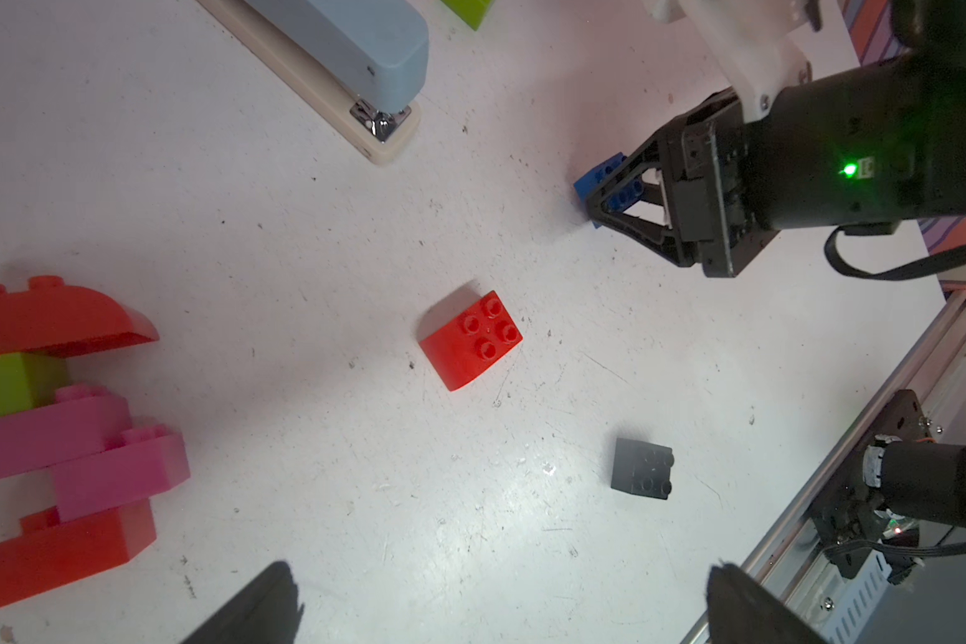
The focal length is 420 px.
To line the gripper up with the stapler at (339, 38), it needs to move 6.5 cm left.
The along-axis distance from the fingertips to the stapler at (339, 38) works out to 14.7 cm.
